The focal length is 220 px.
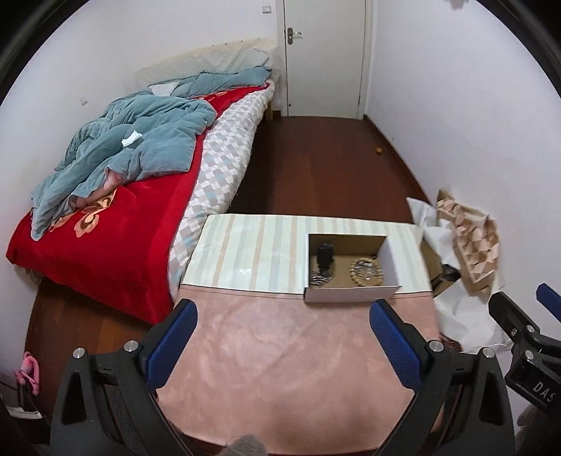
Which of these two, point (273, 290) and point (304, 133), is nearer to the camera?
point (273, 290)

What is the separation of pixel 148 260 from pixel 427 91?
1.601 meters

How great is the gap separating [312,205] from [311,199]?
0.045 meters

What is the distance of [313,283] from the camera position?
0.426 m

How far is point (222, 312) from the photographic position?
1.302ft

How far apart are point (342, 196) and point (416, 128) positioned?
2.474ft

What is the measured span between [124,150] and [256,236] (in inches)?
24.97

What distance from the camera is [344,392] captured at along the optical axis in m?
0.293

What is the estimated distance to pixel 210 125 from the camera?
845mm

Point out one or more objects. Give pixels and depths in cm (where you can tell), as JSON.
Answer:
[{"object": "striped cloth", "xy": [252, 253], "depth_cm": 48.2}, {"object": "silver chain", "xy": [320, 279]}, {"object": "table", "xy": [281, 368], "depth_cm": 32.8}, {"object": "open white cardboard box", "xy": [351, 299], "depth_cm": 38.5}, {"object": "wooden bead bracelet", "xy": [366, 269]}]

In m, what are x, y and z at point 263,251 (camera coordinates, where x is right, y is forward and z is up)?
(-0.041, 0.484, -0.030)

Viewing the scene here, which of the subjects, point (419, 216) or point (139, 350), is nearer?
point (139, 350)

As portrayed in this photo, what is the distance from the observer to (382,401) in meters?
0.271

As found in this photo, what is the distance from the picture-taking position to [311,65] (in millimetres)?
1609

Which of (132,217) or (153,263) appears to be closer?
(153,263)

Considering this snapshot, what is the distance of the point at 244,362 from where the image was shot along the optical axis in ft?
1.101

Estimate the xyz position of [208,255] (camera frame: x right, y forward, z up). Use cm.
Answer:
(-17.1, 48.0, -3.9)

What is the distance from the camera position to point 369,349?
1.111 ft
